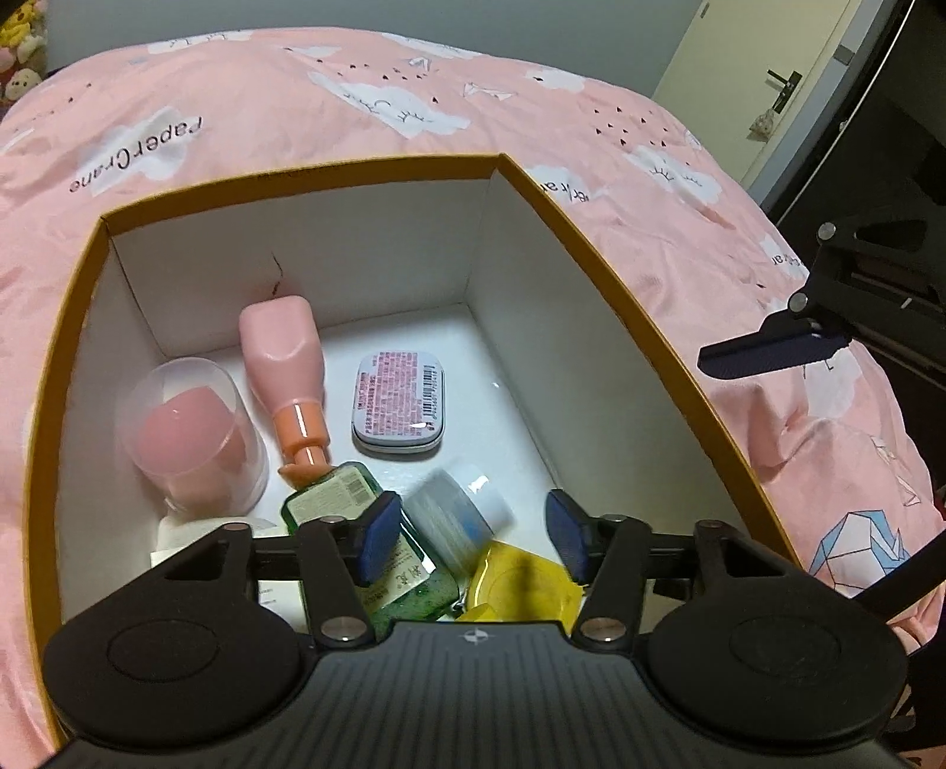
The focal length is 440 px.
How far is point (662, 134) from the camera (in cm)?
77.8
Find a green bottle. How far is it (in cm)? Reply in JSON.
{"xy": [340, 495], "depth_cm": 17.8}
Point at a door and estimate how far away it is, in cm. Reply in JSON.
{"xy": [763, 77], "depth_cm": 132.9}
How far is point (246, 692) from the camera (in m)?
0.040
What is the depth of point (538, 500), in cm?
22.9
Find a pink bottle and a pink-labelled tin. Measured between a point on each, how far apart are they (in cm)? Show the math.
Pink bottle: at (287, 367), depth ≈ 20.1 cm
Pink-labelled tin: at (399, 400), depth ≈ 22.6 cm
Difference in the image plane ≈ 5.5 cm
Depth difference = 22.6 − 20.1 = 2.5 cm
Straight-line distance = √(difference in the image plane² + depth difference²) = √(5.5² + 2.5²) = 6.0 cm
